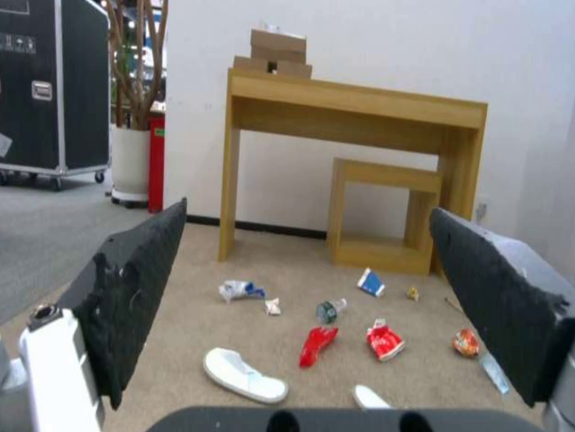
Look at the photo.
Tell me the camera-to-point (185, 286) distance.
1.34 metres
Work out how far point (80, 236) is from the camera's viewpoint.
1.72 metres
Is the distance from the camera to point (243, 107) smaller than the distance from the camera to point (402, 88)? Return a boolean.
true
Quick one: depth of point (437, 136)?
1.90 metres
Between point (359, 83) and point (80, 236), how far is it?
1.97 metres
